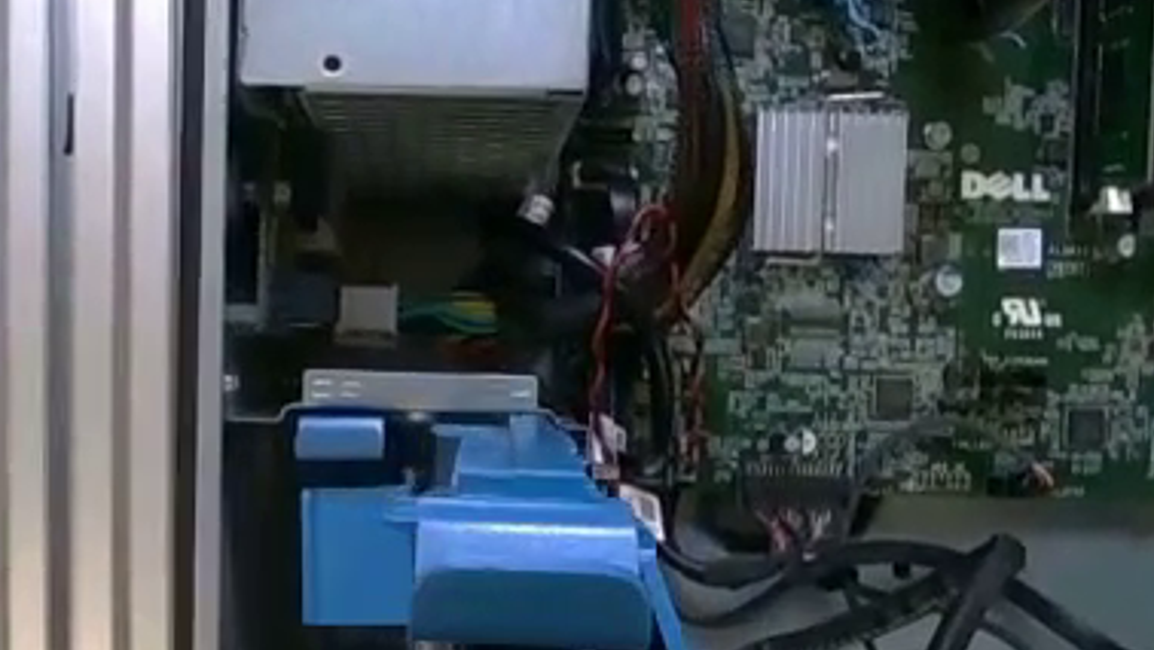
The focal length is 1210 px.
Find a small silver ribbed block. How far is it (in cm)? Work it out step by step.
Position in the image: (834, 181)
Opposite edges: (828, 99), (828, 254)
Size in the image = 254 − 99 = 155 px
Actual size ≈ 4.5 cm
Depth = focal length × actual size ÷ size in the image = 1210 × 4.5 ÷ 155 = 35.1 cm
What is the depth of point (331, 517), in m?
0.226
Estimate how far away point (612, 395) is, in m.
0.323
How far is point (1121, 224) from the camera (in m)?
0.358
